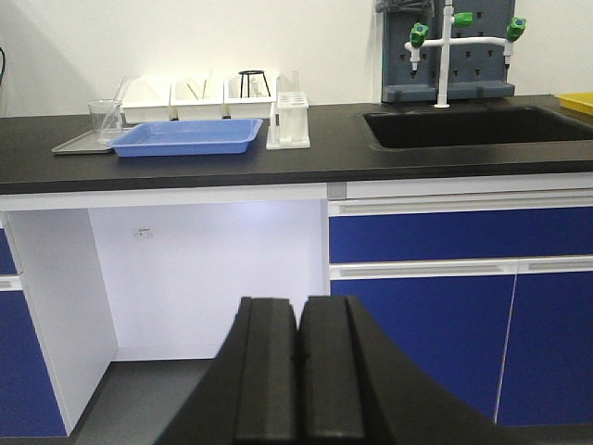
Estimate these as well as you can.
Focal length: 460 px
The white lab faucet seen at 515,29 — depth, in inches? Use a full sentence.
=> Judging by eye, the white lab faucet seen at 515,29 is 44.0 inches from the camera.
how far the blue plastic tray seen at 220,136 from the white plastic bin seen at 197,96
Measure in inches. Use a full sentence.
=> As the crow flies, the blue plastic tray seen at 220,136 to the white plastic bin seen at 197,96 is 14.3 inches.
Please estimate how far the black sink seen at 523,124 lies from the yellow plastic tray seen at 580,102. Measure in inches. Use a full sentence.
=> The Euclidean distance from the black sink seen at 523,124 to the yellow plastic tray seen at 580,102 measures 5.9 inches.
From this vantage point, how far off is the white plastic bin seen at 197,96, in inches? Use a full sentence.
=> Seen from the camera, the white plastic bin seen at 197,96 lies at a depth of 57.4 inches.
